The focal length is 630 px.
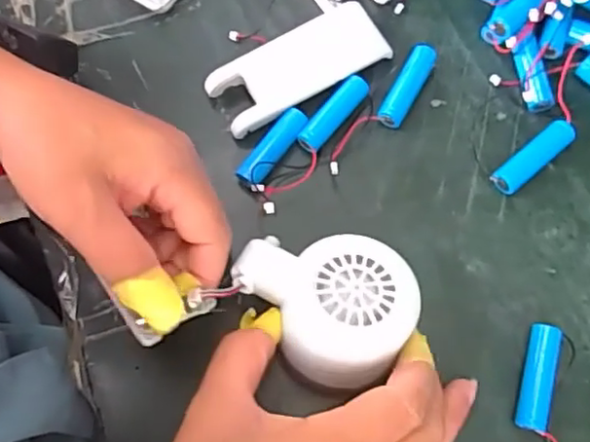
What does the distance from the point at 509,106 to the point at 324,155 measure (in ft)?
0.365

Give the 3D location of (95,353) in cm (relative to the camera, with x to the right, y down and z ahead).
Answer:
(-10.2, 6.8, 32.2)

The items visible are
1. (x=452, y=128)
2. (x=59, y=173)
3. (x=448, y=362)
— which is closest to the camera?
(x=59, y=173)

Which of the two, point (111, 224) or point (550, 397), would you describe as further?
point (550, 397)

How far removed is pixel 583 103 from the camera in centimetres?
36.0

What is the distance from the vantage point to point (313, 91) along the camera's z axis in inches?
13.90

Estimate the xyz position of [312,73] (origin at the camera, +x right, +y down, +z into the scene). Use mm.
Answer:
(10, -83, 353)

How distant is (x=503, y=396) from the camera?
312mm

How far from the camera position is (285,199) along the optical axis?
0.358 meters

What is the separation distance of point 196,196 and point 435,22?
0.665 feet

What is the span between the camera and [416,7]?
387 millimetres

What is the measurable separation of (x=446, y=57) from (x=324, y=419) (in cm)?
22.7

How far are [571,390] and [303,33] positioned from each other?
23.7 centimetres

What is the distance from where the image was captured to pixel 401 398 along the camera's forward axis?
25.6 centimetres

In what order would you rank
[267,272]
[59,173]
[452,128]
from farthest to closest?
[452,128] > [267,272] > [59,173]

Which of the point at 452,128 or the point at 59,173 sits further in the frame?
the point at 452,128

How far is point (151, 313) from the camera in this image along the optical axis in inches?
10.03

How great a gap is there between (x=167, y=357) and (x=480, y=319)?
0.162 m

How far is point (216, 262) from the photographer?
0.912 feet

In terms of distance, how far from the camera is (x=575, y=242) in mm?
337

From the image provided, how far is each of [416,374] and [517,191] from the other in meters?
0.133

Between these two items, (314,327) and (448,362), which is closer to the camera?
(314,327)

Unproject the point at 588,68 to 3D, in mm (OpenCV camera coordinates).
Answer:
(167, -87, 357)
